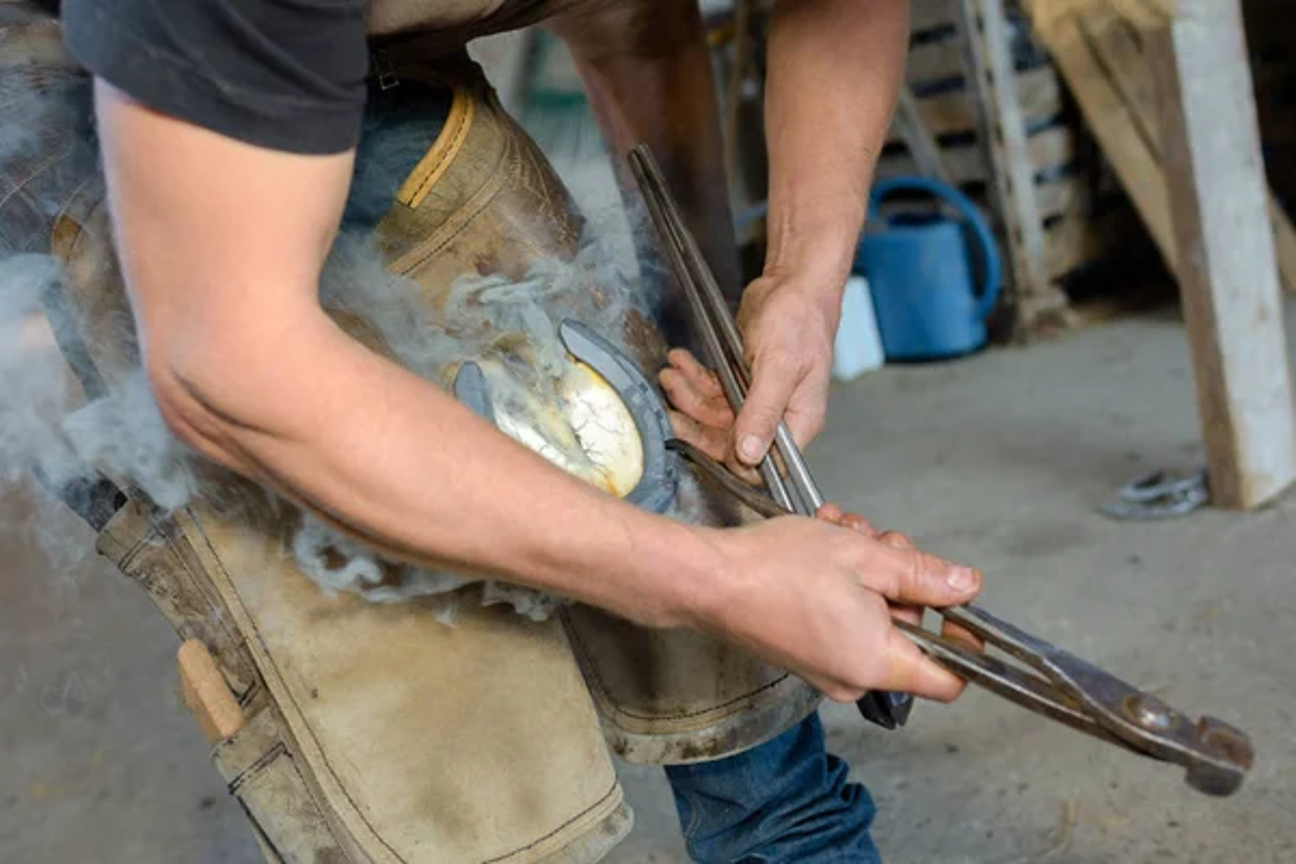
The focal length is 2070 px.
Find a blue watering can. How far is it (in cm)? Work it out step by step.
Position in the image: (927, 275)
Endpoints: (914, 178), (940, 357)
Apparent size = sqrt((940 - 914)**2 + (357 - 178)**2) = 181 px
Physical size ~ 32.0 cm
Depth = focal length * physical size / apparent size = 2070 * 32.0 / 181 = 366.0 cm
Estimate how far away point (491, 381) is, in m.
1.439
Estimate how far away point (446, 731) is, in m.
1.398
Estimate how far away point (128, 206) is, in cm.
110.5
